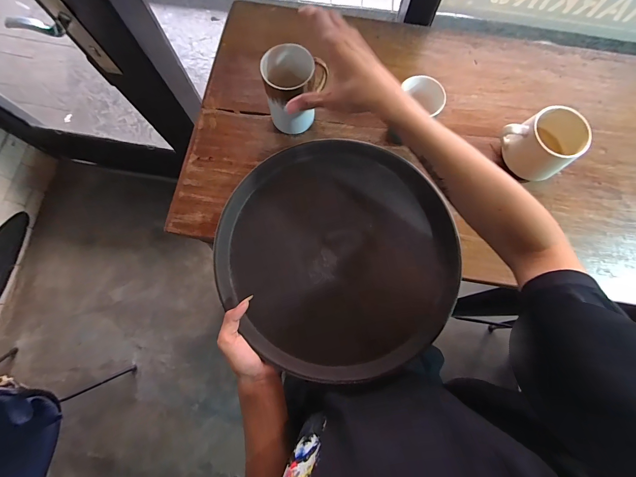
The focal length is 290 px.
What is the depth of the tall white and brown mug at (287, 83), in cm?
41.6
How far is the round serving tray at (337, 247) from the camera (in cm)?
40.4
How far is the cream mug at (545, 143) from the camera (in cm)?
42.2
